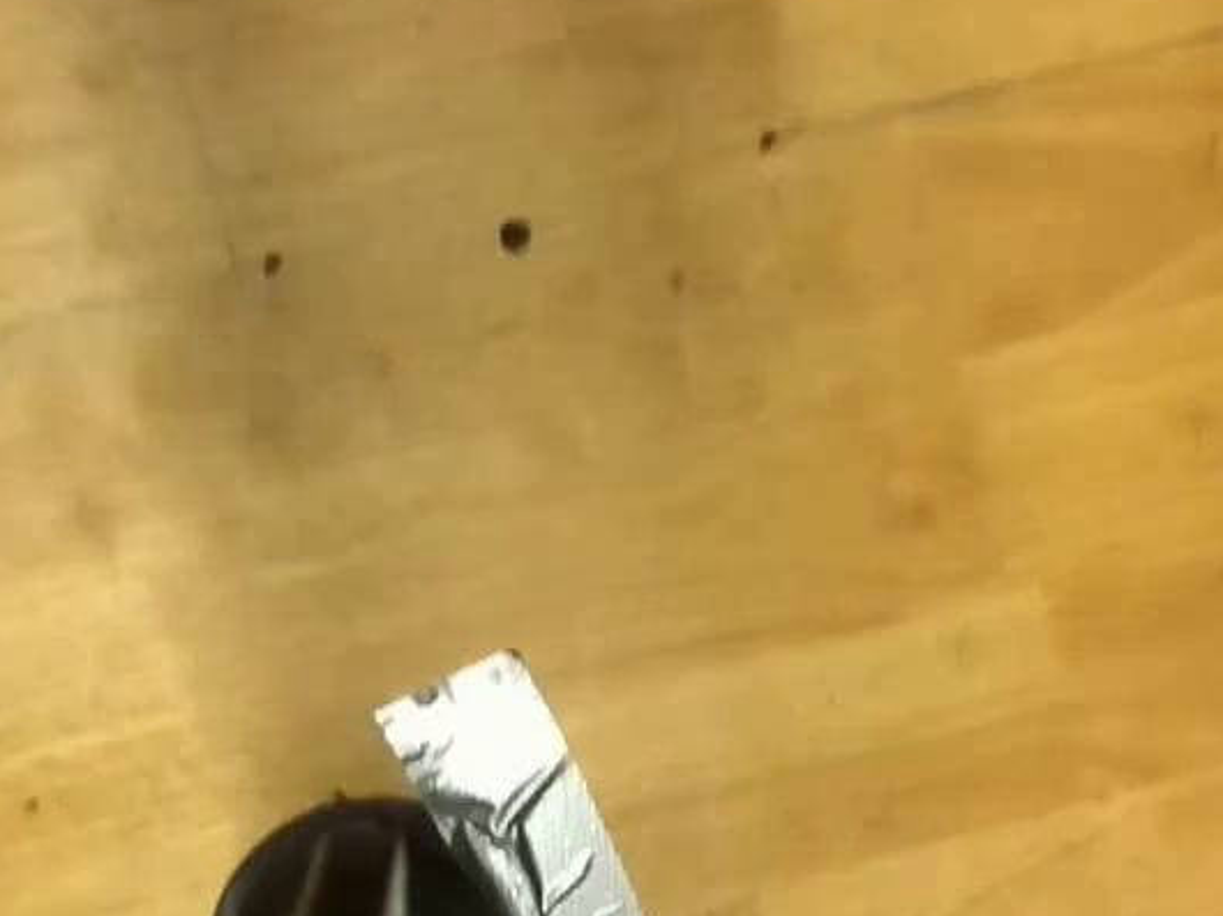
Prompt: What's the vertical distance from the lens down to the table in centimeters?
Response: approximately 49.3 cm

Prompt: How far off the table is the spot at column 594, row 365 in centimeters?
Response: approximately 0.0 cm

